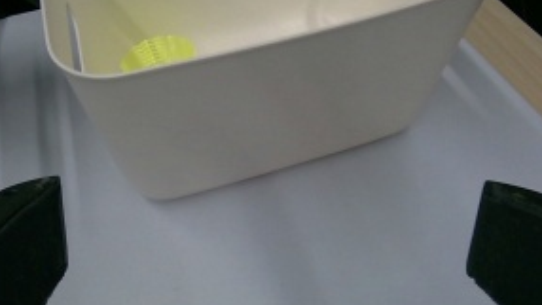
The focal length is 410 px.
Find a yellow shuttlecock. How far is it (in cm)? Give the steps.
Position in the image: (162, 50)
Opposite edges: (124, 58), (192, 43)
Apparent size = sqrt((192 - 124)**2 + (58 - 43)**2) = 70 px
Actual size ~ 5.7 cm
Depth = focal length * actual size / apparent size = 410 * 5.7 / 70 = 33.4 cm
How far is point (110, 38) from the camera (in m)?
0.353
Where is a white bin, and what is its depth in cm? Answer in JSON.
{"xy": [325, 42], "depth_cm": 21.2}
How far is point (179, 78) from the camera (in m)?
0.204
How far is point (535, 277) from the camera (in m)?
0.072
